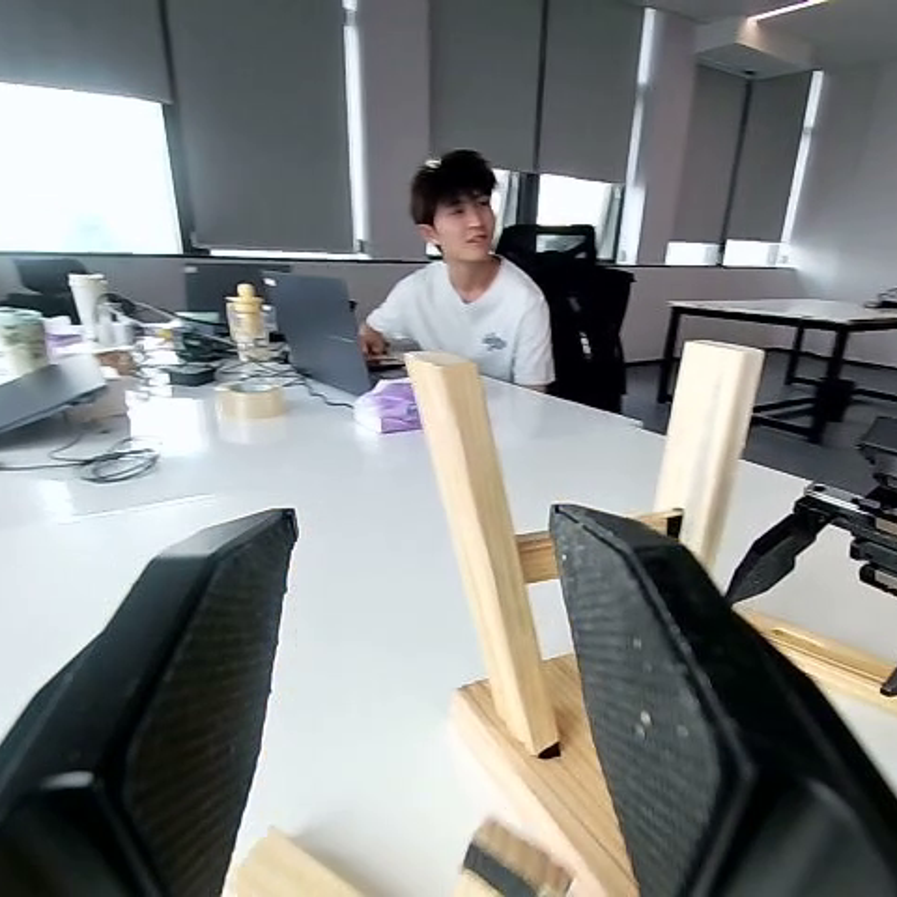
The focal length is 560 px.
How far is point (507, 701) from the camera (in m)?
0.301
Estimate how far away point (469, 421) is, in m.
0.234
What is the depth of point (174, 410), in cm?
103.7
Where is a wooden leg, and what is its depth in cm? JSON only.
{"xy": [447, 384], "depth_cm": 22.8}
